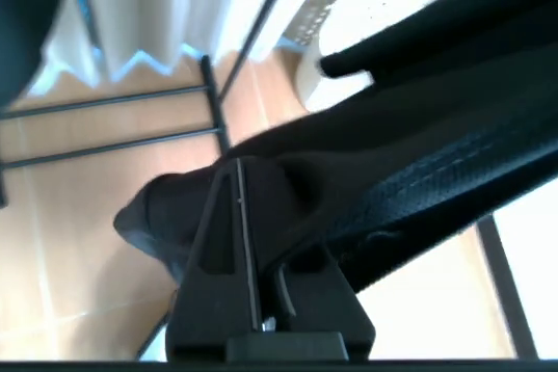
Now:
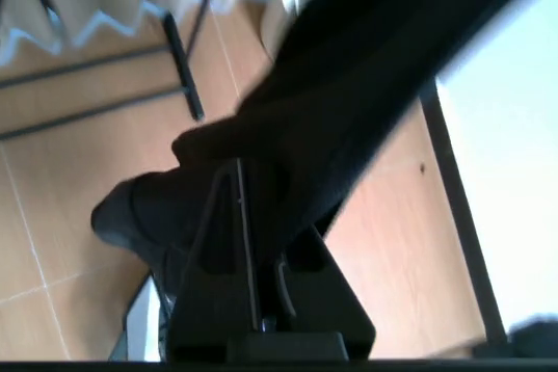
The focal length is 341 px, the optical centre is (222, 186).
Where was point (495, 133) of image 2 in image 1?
[542, 197]
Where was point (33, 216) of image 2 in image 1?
[49, 246]
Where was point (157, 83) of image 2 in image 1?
[189, 121]
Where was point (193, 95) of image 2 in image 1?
[224, 135]
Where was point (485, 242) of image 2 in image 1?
[534, 318]
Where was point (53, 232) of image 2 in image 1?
[67, 264]
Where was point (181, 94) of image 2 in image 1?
[212, 133]
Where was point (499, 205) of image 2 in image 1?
[550, 276]
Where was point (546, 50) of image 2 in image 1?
out of view
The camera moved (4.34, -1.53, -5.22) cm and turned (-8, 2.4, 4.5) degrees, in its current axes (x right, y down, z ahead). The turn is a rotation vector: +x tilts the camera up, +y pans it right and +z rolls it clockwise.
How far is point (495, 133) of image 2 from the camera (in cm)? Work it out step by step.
Match in image 1: (542, 197)
Lens distortion: too large to triangulate
Depth ≈ 128.6 cm
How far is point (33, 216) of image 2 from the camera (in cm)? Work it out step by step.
Match in image 1: (49, 246)
Lens distortion: small
Without the rotation = (49, 246) rotated by (8, -2.4, -4.5) degrees = (37, 213)
Disparity in x = 37 - 33 = 4 px, too small to triangulate
Depth ≈ 111.8 cm
